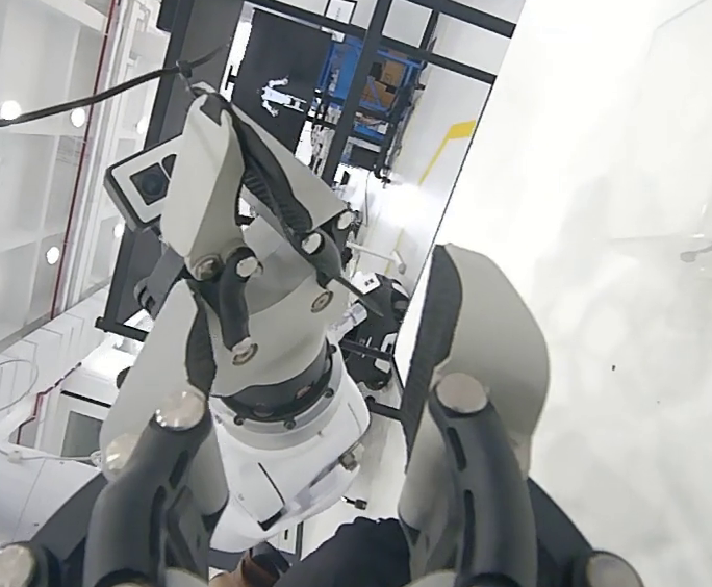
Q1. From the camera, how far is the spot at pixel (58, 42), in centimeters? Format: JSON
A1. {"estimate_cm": 370.4}

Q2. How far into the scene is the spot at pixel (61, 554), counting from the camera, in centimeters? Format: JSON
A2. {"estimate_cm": 7.0}

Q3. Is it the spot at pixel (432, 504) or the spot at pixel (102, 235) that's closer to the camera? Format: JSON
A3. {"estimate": "spot at pixel (432, 504)"}

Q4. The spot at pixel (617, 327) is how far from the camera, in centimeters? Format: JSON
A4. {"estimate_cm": 24.3}

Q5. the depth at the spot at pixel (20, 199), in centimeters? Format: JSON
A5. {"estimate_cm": 395.2}

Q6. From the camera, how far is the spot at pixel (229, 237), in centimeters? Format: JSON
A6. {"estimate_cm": 15.3}

